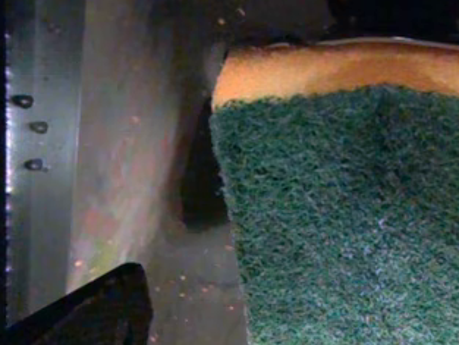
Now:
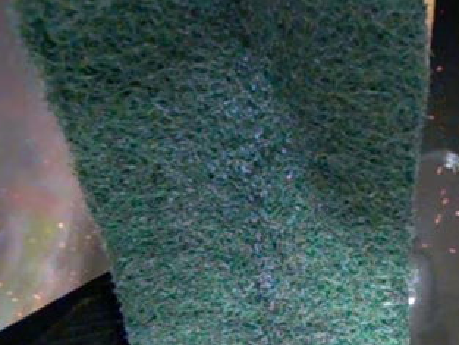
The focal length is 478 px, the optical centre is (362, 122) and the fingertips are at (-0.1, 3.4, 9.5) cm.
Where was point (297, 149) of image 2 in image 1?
[417, 237]
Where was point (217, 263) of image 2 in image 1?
[333, 328]
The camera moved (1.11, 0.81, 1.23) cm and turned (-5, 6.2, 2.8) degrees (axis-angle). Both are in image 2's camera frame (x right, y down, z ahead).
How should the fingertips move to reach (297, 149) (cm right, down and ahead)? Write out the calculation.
In image 1: (417, 237)
Lens distortion: small
With the camera's turn undone = (417, 237) rotated by (5, -6.2, -2.8) degrees = (369, 192)
Disparity in x = 369 − 297 = 72 px
Pixels from centre = 369 − 362 = 7 px
Depth = (focal length × move right − pixels from centre × move ahead) / disparity = (478 × 1.11 − 7 × 1.23) / 72 = (530.58 − 8.61) / 72 = 521.97 / 72 = 7.2 cm
Right of the camera = (x − centre x) × depth / focal length = (297 − 362) × 7.2 / 478 = -1.0 cm
Down from the camera = (y − centre y) × depth / focal length = (149 − 122) × 7.2 / 478 = 0.4 cm
Offset = (right, down, depth) − fingertips = (-1.0, 0.4, 7.2) − (-0.1, 3.4, 9.5) = (-0.9, -3.0, -2.3) cm
Would the fingertips close on that exact spot? no
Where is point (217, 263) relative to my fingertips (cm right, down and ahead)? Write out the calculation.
In image 1: (333, 328)
Lens distortion: small
With the camera's turn undone = (333, 328) rotated by (5, -6.2, -2.8) degrees = (291, 285)
Disparity in x = 291 − 217 = 74 px
Pixels from centre = 291 − 362 = -71 px
Depth = (focal length × move right − pixels from centre × move ahead) / disparity = (478 × 1.11 − (-71) × 1.23) / 74 = (530.58 − (-87.33)) / 74 = 617.91 / 74 = 8.4 cm
Right of the camera = (x − centre x) × depth / focal length = (217 − 362) × 8.4 / 478 = -2.5 cm
Down from the camera = (y − centre y) × depth / focal length = (263 − 122) × 8.4 / 478 = 2.5 cm
Offset = (right, down, depth) − fingertips = (-2.5, 2.5, 8.4) − (-0.1, 3.4, 9.5) = (-2.4, -0.9, -1.1) cm
Would the fingertips close on that exact spot? maybe
